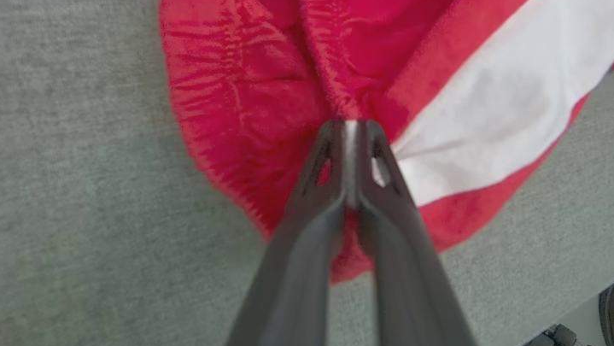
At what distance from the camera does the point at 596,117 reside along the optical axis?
17.4cm

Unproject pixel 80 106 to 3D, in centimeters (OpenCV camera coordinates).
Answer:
(-5.3, -1.6, 10.0)

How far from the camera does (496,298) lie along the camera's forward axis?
0.168 meters

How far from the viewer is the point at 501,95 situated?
4.26 inches

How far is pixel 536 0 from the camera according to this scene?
11.1 cm

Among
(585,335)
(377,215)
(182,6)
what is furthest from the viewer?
(585,335)

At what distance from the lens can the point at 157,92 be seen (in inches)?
4.20

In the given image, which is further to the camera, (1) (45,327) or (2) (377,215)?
(1) (45,327)

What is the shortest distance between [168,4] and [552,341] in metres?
0.483

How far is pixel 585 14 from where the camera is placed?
0.115 meters

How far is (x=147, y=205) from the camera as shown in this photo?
0.110m

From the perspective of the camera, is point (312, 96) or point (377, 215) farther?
point (312, 96)

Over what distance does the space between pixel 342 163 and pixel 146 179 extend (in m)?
0.051

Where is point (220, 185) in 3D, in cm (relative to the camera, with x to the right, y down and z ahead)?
(-2.2, 0.3, 11.3)

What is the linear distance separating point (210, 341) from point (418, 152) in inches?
3.01

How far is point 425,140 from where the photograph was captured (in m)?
0.106

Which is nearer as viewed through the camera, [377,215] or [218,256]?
[377,215]

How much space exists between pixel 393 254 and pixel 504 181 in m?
0.056

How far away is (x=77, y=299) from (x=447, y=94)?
105 millimetres

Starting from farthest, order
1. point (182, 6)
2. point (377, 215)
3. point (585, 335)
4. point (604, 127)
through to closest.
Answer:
point (585, 335), point (604, 127), point (182, 6), point (377, 215)

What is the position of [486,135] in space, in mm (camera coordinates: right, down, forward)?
(48, -10, 108)

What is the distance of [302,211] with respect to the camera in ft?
0.261
